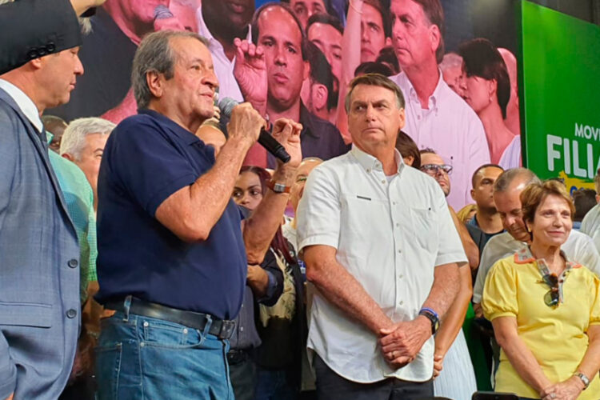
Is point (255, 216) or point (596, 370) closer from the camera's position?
point (255, 216)

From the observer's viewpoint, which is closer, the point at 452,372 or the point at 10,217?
the point at 10,217

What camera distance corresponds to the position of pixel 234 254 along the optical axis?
1936 mm

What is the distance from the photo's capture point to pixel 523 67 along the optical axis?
21.2 ft

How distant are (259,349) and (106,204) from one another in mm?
1078

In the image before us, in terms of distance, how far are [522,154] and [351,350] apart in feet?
13.8

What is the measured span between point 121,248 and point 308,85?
3.05m

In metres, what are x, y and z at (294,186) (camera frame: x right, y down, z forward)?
(-0.02, -0.06, 3.57)

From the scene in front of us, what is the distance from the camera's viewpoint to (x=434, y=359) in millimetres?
2902

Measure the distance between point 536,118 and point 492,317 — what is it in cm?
355

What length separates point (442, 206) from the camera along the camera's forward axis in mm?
3012

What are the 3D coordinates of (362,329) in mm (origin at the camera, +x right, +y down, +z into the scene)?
(210, 437, 2664)

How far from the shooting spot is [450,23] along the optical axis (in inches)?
233

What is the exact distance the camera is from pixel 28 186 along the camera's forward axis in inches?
59.6

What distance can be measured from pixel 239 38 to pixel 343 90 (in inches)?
35.3

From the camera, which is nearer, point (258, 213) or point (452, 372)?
point (258, 213)

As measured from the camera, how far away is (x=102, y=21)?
12.3 ft

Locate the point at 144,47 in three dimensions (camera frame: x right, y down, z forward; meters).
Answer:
(-0.43, -0.42, 2.18)

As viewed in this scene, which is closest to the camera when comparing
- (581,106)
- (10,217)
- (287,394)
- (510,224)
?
(10,217)

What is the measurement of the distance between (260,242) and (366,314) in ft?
1.55

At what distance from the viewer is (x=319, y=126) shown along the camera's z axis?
478cm

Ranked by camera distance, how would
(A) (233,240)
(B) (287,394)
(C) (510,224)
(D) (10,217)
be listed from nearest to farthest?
1. (D) (10,217)
2. (A) (233,240)
3. (B) (287,394)
4. (C) (510,224)

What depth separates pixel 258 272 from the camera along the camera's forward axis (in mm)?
2668
